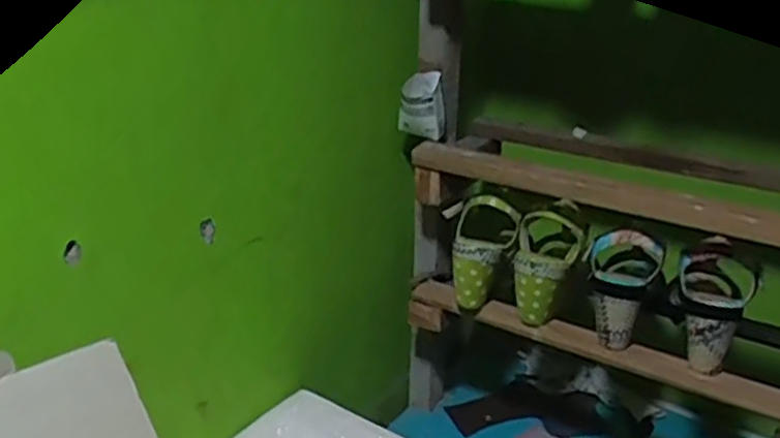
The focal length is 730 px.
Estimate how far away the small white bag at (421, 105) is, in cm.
90.5
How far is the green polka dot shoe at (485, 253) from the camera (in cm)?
91.2
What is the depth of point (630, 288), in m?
0.80
